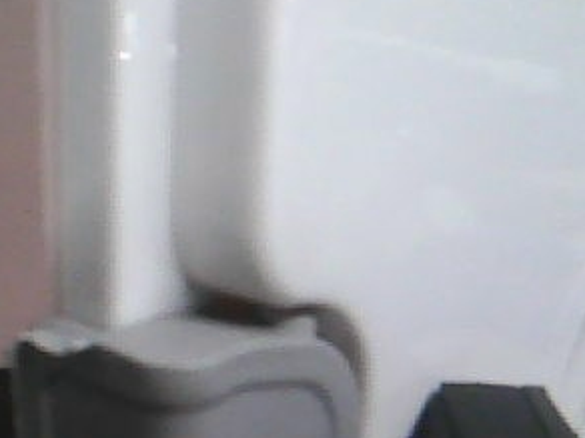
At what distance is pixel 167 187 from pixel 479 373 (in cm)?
6.2

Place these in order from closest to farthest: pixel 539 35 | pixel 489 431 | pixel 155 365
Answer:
pixel 155 365 → pixel 489 431 → pixel 539 35

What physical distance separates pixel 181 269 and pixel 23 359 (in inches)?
0.69

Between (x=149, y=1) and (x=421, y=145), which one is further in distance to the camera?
(x=421, y=145)

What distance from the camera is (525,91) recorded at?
0.418ft

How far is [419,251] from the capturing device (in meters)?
0.115

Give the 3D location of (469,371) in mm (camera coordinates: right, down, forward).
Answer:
(23, 20, 133)

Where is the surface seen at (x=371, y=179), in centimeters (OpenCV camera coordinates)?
(0.8, -0.4, 10.5)

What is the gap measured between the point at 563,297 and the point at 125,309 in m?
0.091

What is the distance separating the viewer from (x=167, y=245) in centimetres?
9.6

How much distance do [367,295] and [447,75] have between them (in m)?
0.026

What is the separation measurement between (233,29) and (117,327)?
1.18 inches

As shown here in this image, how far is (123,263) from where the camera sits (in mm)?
94

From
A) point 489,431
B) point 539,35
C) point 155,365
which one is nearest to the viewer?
point 155,365

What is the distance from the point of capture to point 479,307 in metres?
0.133

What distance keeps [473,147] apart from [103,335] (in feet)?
0.173

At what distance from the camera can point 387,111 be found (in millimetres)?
105

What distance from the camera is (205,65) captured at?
9.0 cm

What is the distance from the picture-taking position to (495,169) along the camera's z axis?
0.126 meters

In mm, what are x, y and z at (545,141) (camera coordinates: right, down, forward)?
(34, -10, 136)

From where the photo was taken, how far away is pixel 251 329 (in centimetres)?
9.6

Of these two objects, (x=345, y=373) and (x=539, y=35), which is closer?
(x=345, y=373)
